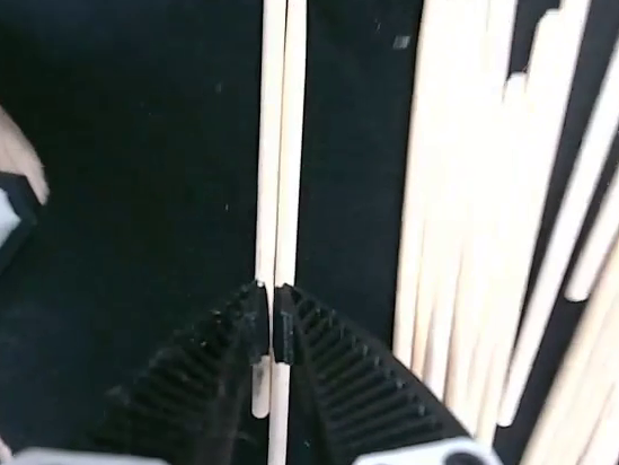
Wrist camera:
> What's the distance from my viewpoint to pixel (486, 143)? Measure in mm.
Pixel (486, 143) lies at roughly 138 mm from the camera.
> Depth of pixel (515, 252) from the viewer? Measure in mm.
In this image, the depth of pixel (515, 252) is roughly 145 mm.
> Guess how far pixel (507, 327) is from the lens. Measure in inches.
The distance from the camera to pixel (507, 327) is 6.0 in.
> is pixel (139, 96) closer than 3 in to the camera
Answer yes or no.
no
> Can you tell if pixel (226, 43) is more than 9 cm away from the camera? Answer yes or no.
yes
